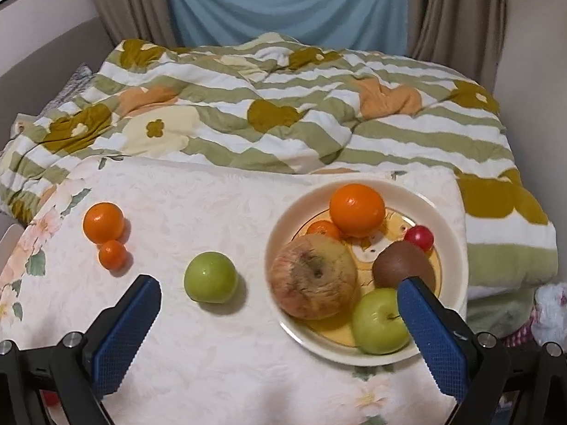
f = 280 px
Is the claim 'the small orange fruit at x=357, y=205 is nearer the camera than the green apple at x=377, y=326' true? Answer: no
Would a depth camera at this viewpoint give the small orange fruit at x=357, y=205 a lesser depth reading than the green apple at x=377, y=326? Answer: no
